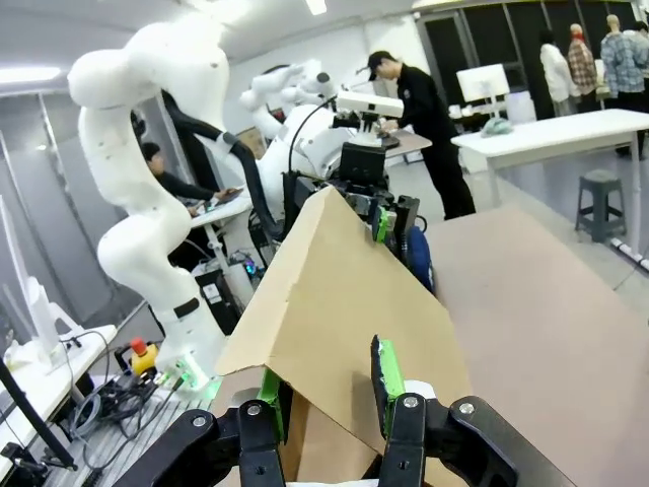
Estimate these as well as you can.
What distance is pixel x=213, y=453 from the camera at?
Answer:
~0.11 meters.
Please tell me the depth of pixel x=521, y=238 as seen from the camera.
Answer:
~0.64 meters.
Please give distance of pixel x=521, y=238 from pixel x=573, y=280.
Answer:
~0.18 meters.
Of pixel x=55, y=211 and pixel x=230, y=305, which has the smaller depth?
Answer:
Pixel x=230, y=305.
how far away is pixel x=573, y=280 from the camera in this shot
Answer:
~0.47 meters.
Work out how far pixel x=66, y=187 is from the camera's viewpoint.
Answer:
~2.79 meters.
